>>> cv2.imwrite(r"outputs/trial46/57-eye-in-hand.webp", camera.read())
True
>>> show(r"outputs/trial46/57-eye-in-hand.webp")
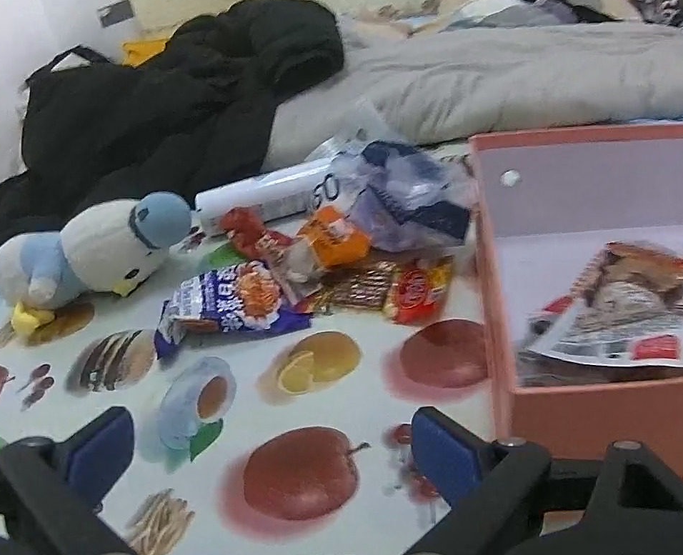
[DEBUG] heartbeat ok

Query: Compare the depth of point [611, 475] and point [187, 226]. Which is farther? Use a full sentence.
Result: Between point [611, 475] and point [187, 226], the greater distance from the camera belongs to point [187, 226].
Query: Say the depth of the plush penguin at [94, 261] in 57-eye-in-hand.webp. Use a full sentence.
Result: Looking through the camera, the plush penguin at [94, 261] in 57-eye-in-hand.webp is about 54.0 cm away.
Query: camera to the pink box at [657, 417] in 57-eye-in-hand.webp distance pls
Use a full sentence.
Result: Seen from the camera, the pink box at [657, 417] in 57-eye-in-hand.webp lies at a depth of 22.0 cm.
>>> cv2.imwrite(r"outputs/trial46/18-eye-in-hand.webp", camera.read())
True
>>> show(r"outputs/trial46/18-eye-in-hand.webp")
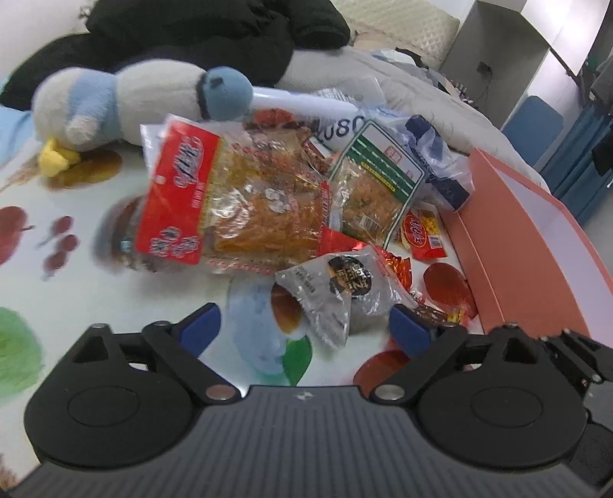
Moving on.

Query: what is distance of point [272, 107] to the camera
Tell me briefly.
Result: The depth of point [272, 107] is 36.3 cm.
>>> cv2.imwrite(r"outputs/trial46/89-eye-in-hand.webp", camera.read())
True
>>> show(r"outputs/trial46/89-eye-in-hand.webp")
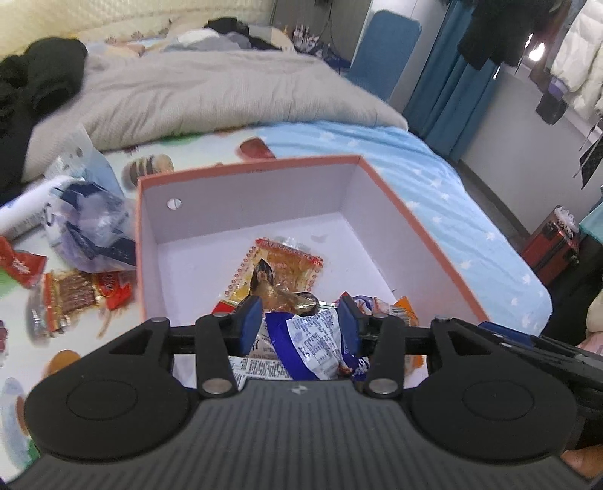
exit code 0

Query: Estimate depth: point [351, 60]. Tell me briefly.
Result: The distance from the camera to point [351, 60] is 150.1 cm.
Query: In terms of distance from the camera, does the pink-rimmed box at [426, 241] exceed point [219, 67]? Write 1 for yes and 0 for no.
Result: 0
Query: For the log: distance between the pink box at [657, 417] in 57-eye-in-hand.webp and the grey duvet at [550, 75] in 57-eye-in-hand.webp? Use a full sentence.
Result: Going straight from the pink box at [657, 417] in 57-eye-in-hand.webp to the grey duvet at [550, 75] in 57-eye-in-hand.webp covers 68.4 cm.
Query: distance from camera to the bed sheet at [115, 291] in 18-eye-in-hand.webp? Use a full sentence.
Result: The bed sheet at [115, 291] in 18-eye-in-hand.webp has a depth from the camera of 18.1 cm.
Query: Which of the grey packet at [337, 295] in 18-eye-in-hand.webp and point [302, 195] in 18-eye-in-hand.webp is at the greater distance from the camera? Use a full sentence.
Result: Of the grey packet at [337, 295] in 18-eye-in-hand.webp and point [302, 195] in 18-eye-in-hand.webp, the camera is farther from point [302, 195] in 18-eye-in-hand.webp.
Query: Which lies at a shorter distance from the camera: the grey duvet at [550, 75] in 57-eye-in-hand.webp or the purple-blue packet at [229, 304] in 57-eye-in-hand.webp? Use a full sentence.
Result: Of the grey duvet at [550, 75] in 57-eye-in-hand.webp and the purple-blue packet at [229, 304] in 57-eye-in-hand.webp, the camera is closer to the purple-blue packet.
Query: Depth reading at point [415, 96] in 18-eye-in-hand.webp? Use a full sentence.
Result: By my estimate, point [415, 96] in 18-eye-in-hand.webp is 62.2 cm from the camera.
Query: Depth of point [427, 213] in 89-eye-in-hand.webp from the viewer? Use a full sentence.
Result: By my estimate, point [427, 213] in 89-eye-in-hand.webp is 52.9 cm from the camera.
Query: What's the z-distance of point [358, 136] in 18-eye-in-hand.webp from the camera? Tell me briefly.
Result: From the lens, point [358, 136] in 18-eye-in-hand.webp is about 30.7 cm away.
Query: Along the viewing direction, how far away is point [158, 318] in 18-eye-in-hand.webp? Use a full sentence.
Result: The camera sees point [158, 318] in 18-eye-in-hand.webp at a depth of 18.2 cm.
